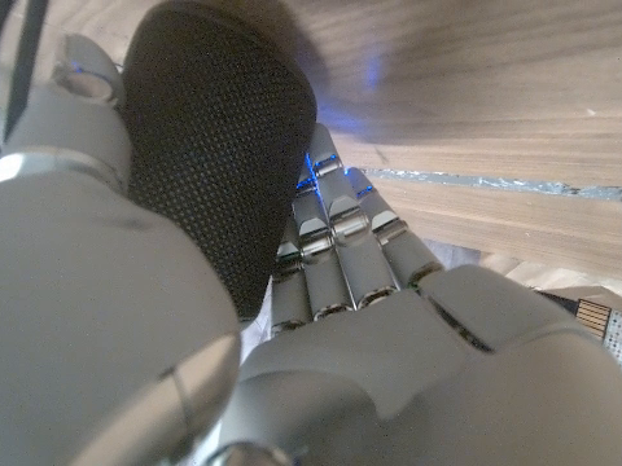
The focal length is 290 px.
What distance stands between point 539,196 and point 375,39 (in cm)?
15.2

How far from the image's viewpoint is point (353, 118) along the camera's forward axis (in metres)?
0.170

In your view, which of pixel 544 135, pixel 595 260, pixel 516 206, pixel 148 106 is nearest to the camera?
pixel 148 106

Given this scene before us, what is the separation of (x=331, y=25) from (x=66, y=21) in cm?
16.8

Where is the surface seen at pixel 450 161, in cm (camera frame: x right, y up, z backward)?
(8.8, 4.1, -17.9)

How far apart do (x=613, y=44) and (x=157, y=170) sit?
5.39 inches

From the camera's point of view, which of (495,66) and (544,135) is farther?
(544,135)

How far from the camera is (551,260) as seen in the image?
32.4 centimetres

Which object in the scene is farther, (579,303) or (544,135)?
(579,303)

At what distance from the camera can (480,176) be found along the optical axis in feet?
0.610

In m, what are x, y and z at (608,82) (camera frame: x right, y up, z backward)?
(0.097, 0.045, -0.091)

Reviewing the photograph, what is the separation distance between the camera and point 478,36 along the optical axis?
9.2 centimetres

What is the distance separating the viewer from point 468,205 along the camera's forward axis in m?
0.244

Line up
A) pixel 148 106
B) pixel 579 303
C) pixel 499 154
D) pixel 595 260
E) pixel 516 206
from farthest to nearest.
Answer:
pixel 579 303
pixel 595 260
pixel 516 206
pixel 499 154
pixel 148 106

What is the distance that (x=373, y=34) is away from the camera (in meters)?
0.106

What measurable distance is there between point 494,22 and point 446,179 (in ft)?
0.421

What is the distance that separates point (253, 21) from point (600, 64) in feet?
0.403

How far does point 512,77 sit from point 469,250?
14.35 inches

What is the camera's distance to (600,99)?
9.8 cm

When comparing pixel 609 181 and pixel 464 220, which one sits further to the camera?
pixel 464 220

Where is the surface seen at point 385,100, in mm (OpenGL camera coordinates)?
(37, 60, -143)

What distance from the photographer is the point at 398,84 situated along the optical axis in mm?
128

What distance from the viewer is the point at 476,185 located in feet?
0.655
